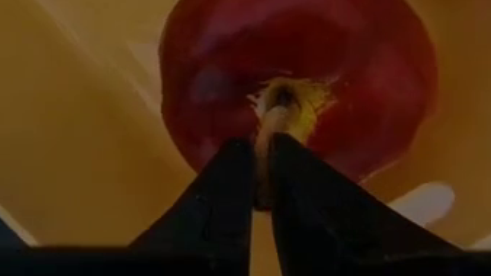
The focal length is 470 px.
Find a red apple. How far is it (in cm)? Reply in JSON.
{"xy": [292, 22], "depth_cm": 10.9}
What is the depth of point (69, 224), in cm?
15.2
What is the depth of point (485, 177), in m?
0.122
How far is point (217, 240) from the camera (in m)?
0.060
